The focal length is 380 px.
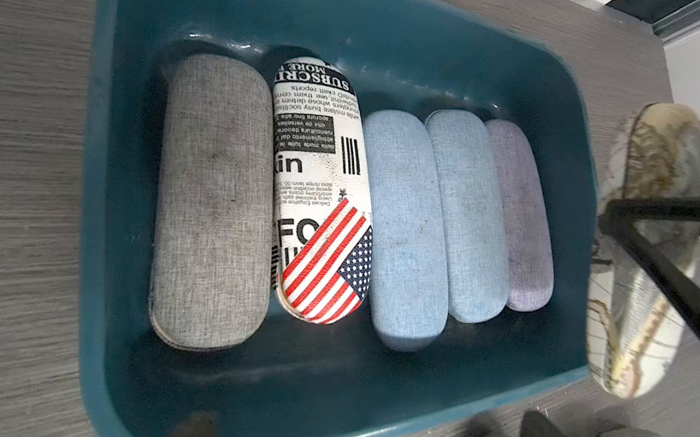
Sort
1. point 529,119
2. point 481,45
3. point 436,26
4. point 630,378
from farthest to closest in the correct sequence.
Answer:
point 529,119, point 481,45, point 436,26, point 630,378

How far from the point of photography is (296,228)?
0.716ft

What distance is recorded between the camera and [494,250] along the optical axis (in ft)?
0.93

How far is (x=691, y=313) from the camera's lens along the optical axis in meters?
0.15

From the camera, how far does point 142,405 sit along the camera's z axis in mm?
174

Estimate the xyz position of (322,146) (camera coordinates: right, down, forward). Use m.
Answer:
(-0.016, -0.041, 0.233)

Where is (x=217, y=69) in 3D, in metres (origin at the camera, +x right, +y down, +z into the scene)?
(-0.075, -0.079, 0.217)

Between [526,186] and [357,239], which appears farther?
[526,186]

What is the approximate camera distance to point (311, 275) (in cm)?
21.7

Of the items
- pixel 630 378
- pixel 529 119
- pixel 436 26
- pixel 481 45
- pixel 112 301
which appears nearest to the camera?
pixel 112 301

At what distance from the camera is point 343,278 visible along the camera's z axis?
226 mm

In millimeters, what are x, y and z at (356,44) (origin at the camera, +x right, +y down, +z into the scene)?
(5, -118, 274)

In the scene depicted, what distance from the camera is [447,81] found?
0.33 m

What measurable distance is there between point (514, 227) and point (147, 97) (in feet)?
0.89

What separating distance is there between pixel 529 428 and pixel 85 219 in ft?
0.54

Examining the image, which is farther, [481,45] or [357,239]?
[481,45]

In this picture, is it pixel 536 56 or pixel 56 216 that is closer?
pixel 56 216

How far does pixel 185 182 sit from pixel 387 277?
131 millimetres

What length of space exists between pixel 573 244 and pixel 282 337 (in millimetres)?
245

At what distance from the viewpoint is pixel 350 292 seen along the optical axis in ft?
0.74

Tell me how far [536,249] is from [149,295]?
28.2 centimetres

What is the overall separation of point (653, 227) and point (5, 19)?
0.36 m

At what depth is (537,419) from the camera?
0.291 ft
